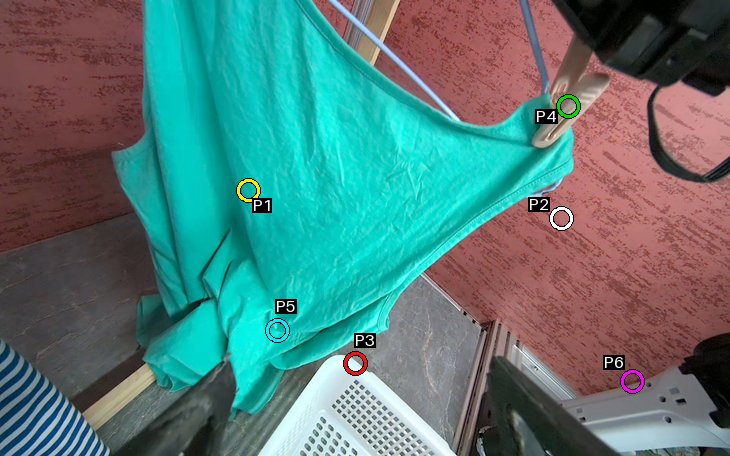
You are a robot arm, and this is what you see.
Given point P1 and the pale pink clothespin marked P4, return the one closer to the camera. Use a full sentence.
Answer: Of point P1 and the pale pink clothespin marked P4, the camera is closer to the pale pink clothespin marked P4.
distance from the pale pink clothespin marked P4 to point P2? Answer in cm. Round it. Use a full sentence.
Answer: The vector from the pale pink clothespin marked P4 to point P2 has a length of 49 centimeters.
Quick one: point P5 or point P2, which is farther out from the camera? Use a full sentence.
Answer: Checking point P2 against point P5, the farther from the camera turns out to be point P2.
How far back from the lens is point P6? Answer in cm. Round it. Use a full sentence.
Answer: Point P6 lies at roughly 59 centimeters from the camera.
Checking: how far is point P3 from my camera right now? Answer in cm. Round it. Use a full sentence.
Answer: The depth at point P3 is 37 centimeters.
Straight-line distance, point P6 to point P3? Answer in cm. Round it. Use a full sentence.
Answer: The segment joining point P6 and point P3 has a length of 69 centimeters.
